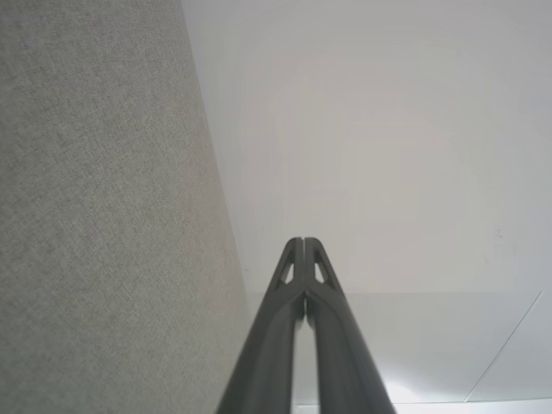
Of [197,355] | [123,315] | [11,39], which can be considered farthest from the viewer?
[197,355]

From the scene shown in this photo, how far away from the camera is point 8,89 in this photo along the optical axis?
5.44 inches

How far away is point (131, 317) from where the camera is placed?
22.0 centimetres

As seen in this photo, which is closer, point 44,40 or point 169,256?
point 44,40

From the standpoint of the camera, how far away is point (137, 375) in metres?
0.224

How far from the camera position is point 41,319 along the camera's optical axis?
15.6 cm

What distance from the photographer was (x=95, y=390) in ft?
0.617

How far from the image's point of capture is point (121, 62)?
0.697 feet

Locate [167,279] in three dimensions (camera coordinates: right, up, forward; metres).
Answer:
(-0.096, -0.064, 0.262)

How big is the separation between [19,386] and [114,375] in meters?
0.065

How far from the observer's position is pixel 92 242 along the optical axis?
18.6cm

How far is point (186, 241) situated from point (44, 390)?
0.510ft

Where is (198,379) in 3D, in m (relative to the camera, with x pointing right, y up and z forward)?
(-0.084, -0.188, 0.320)

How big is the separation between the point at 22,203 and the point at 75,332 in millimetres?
81

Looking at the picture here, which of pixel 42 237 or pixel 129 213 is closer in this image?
pixel 42 237

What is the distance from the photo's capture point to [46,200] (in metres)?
0.159

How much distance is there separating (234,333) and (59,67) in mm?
405

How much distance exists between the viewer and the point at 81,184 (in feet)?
0.589

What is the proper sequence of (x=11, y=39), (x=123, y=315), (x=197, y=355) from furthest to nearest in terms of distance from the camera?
(x=197, y=355) > (x=123, y=315) > (x=11, y=39)

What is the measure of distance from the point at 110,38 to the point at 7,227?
0.142m

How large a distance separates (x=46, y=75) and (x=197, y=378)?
305 millimetres

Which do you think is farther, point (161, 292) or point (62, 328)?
point (161, 292)

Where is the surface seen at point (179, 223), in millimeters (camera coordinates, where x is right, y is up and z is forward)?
(-92, -16, 282)
